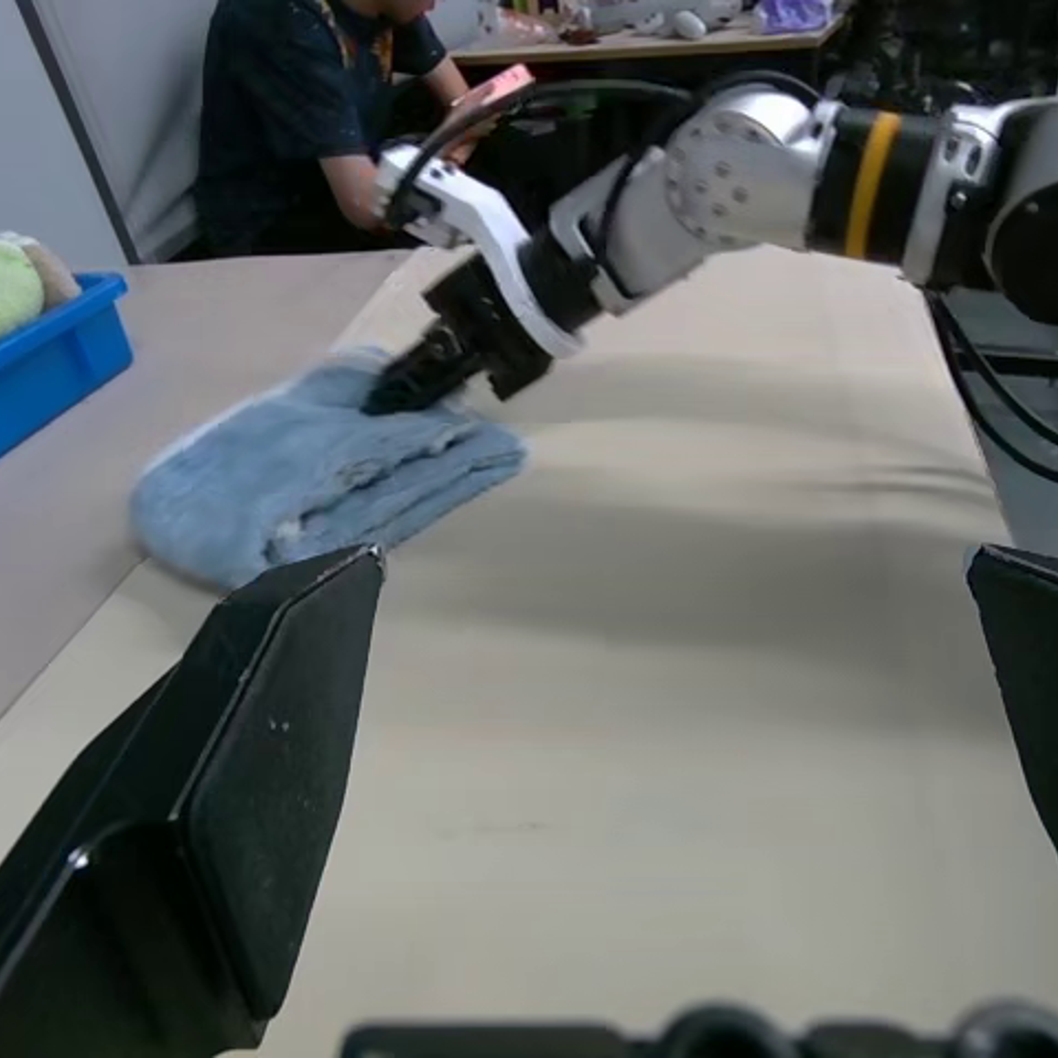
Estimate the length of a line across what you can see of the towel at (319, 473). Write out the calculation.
True size ≈ 16.0 cm
Edge pixels: (154, 554), (458, 407)
Size in pixels = √((458 − 154)² + (554 − 407)²) = 338 px
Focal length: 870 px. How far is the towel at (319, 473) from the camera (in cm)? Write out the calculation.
Distance = focal length × true size ÷ size in pixels = 870 × 16.0 ÷ 338 = 41.2 cm
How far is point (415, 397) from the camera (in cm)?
44.3
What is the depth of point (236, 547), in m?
0.366
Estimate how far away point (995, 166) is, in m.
0.313
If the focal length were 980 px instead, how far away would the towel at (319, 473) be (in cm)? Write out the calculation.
Distance = focal length × true size ÷ size in pixels = 980 × 16.0 ÷ 338 = 46.4 cm
